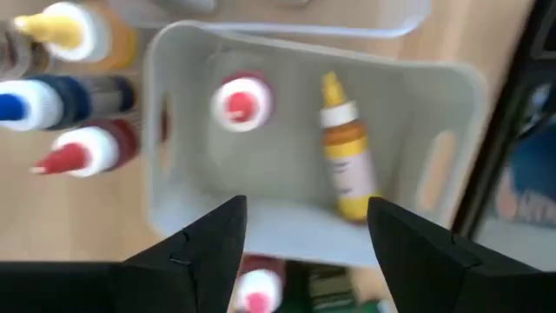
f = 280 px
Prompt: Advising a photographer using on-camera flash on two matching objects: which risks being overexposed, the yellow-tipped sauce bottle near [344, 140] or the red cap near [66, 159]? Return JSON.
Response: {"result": "the red cap"}

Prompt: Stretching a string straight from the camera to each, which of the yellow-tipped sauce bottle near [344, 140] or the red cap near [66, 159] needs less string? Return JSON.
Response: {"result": "the red cap"}

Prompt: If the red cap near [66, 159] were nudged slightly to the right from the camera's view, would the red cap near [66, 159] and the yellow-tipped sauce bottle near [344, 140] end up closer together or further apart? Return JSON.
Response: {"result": "closer together"}

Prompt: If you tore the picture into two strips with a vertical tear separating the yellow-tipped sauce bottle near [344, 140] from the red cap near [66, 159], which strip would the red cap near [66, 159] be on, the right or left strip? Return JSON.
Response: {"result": "left"}

